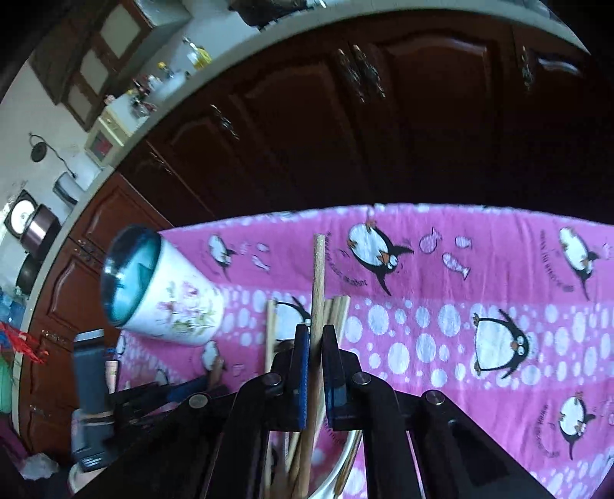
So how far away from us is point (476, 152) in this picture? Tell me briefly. Roughly 44.9 cm.
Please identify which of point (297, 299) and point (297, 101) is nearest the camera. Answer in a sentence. Point (297, 299) is nearer.
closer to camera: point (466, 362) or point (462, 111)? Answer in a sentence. Point (466, 362) is closer to the camera.
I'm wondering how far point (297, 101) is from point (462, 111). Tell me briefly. Looks like 41.0 cm.
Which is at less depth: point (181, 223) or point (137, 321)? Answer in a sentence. That would be point (137, 321).
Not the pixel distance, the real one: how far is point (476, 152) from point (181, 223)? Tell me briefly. About 134.9 cm apart.
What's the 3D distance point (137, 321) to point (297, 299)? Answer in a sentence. They're about 16.4 cm apart.
